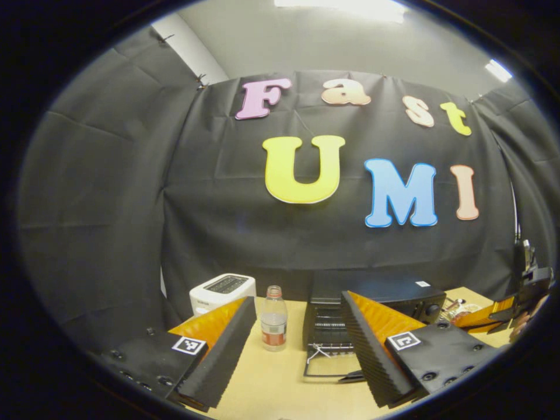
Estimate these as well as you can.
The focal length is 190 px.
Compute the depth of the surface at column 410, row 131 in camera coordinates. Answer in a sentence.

The camera is separated from the surface at column 410, row 131 by 69.2 cm.

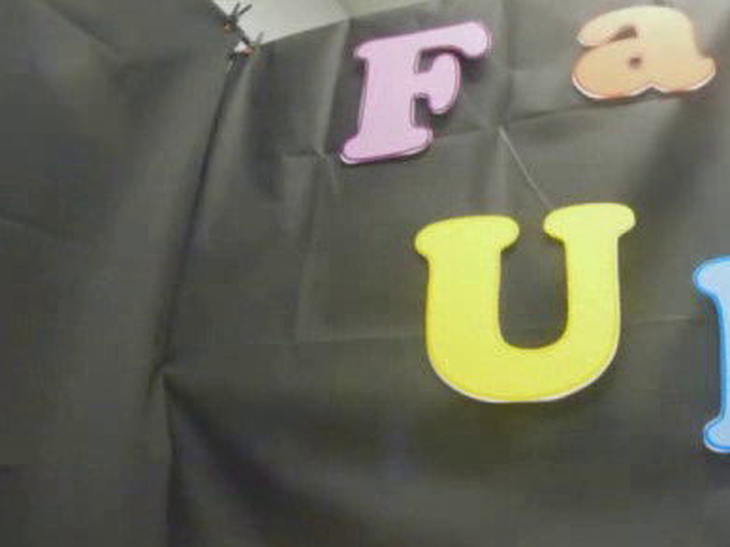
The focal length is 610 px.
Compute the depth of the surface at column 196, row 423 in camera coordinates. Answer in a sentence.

The camera is separated from the surface at column 196, row 423 by 107.0 cm.

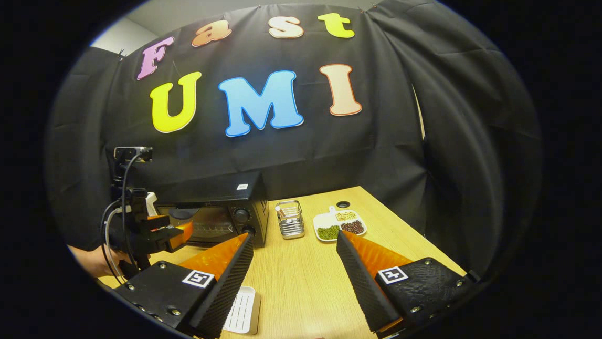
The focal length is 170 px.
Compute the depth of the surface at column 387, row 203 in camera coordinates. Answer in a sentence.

The camera is separated from the surface at column 387, row 203 by 77.7 cm.

